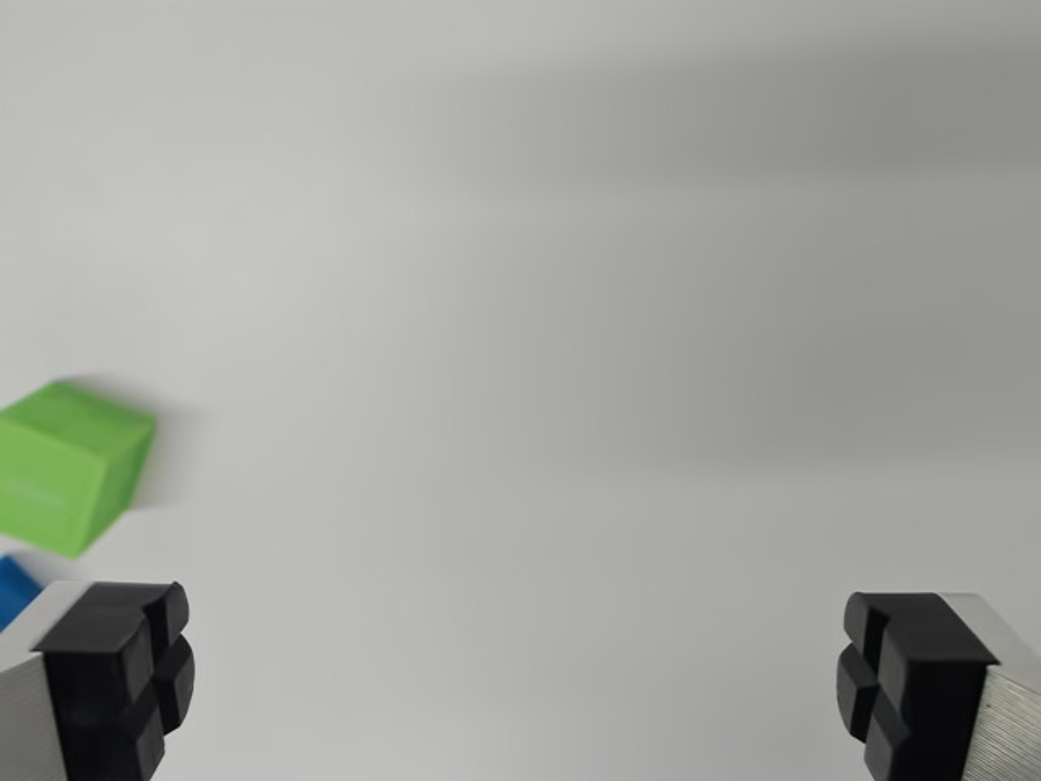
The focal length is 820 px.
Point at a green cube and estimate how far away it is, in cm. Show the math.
Pixel: (69, 464)
Opposite edges: (34, 546), (90, 389)
Apparent size = √((90 - 34)² + (546 - 389)²) = 167 px
True size ≈ 7.8 cm
Depth = focal length · true size / apparent size = 820 · 7.8 / 167 = 38.3 cm
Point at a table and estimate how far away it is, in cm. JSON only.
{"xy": [618, 326], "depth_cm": 40.3}
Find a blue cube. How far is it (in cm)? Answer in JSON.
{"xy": [17, 586], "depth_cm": 43.0}
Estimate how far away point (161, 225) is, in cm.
38.7
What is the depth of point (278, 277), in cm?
39.4
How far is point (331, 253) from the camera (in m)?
0.39
